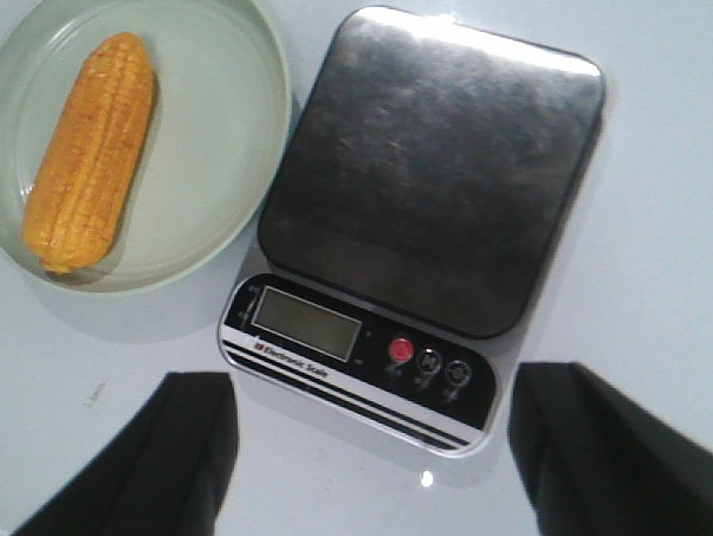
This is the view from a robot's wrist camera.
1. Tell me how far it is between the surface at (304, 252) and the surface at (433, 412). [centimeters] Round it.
Close to 10 cm.
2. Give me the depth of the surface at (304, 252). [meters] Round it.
Close to 0.29 m.
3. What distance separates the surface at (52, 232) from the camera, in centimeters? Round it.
About 30 cm from the camera.
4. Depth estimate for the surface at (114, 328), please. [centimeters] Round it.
The depth is 34 cm.
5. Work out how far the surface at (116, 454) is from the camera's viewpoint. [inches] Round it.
I'd say 4 in.
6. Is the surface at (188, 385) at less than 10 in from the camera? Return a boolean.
true
